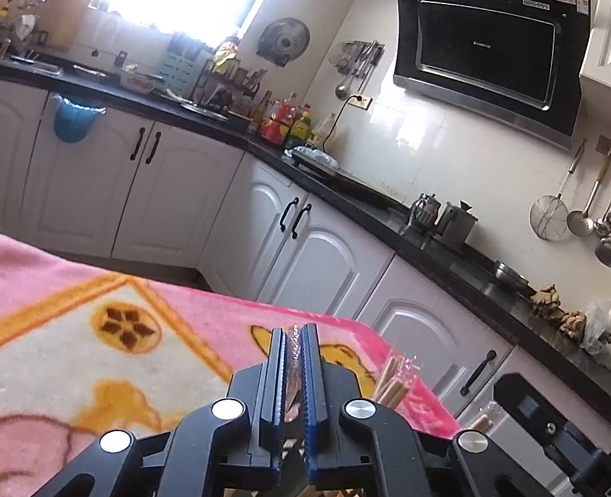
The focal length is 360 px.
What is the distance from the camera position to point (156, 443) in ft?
0.22

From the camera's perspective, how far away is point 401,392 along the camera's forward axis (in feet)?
0.59

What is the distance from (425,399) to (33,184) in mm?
1309

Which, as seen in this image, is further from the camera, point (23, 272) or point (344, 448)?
point (23, 272)

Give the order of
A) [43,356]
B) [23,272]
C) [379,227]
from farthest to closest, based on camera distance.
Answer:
1. [379,227]
2. [23,272]
3. [43,356]

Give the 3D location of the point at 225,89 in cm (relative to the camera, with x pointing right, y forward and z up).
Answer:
(-39.9, 167.9, 81.3)

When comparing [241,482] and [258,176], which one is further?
[258,176]

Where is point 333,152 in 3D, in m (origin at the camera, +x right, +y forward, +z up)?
(0.151, 1.854, 0.507)

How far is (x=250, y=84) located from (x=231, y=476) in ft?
6.41

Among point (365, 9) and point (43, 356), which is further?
point (365, 9)

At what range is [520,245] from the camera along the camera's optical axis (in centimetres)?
115.3

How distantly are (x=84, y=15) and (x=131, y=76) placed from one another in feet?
1.45

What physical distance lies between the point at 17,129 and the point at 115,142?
0.37 m

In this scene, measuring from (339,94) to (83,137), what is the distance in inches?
53.59

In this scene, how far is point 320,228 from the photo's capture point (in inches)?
43.84

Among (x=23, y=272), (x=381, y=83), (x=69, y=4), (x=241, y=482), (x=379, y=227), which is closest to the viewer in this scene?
(x=241, y=482)

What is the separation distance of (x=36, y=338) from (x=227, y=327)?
267 mm

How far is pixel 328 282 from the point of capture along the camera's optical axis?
3.489 ft

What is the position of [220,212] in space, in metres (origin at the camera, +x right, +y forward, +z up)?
(-0.368, 1.520, 0.156)

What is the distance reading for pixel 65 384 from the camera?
0.869 feet

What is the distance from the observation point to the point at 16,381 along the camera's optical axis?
0.23 meters

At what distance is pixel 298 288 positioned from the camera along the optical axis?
114.9 centimetres

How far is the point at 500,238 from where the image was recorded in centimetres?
121.6
